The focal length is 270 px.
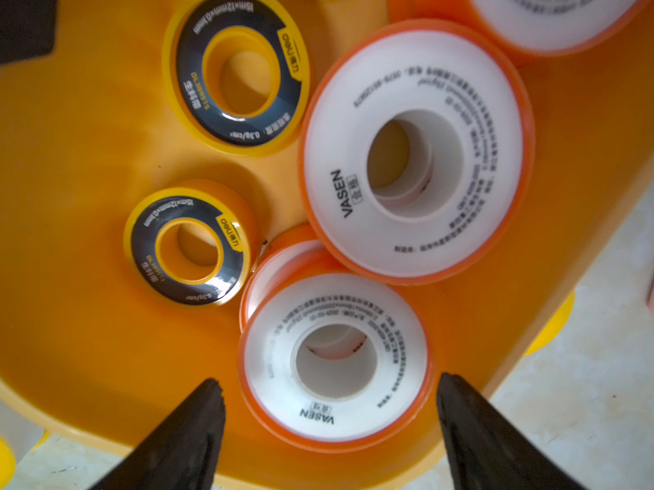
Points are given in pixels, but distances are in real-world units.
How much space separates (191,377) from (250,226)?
0.218ft

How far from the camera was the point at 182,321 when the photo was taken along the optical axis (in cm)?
13.4

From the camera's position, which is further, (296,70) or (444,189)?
(296,70)

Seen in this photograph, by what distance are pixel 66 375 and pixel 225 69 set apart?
0.12 m

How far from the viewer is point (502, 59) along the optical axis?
0.249ft

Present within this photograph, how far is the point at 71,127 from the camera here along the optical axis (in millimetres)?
96

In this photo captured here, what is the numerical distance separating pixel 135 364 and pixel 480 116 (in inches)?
5.93

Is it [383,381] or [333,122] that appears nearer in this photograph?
[333,122]

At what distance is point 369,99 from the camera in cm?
7.8

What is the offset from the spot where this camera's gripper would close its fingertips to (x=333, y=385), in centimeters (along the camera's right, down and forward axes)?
(0.0, 0.4, 1.3)

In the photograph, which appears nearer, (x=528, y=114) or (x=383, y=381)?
(x=528, y=114)

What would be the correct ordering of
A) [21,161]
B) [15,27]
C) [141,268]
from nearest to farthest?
[15,27], [21,161], [141,268]

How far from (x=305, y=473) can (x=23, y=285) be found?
0.12 metres

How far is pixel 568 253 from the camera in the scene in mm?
85

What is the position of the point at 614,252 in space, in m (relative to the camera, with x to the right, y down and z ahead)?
(0.164, 0.004, 0.153)

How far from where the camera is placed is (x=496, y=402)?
18.4 centimetres

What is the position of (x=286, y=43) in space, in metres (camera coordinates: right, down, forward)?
(-0.016, -0.075, 0.108)

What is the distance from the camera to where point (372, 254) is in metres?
0.09

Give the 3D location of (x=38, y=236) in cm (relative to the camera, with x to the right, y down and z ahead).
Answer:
(-9.9, -0.3, 9.7)

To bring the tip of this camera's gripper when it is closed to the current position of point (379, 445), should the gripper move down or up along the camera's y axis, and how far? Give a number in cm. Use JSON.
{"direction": "down", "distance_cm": 2.7}

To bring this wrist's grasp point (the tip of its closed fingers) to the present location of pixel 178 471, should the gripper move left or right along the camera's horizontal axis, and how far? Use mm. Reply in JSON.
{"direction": "left", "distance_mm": 42}

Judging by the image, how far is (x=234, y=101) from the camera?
0.402ft

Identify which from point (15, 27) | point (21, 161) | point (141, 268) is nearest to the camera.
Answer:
point (15, 27)

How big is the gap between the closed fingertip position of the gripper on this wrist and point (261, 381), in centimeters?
2.9

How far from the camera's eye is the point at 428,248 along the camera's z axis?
3.55 inches

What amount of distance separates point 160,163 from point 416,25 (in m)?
0.12
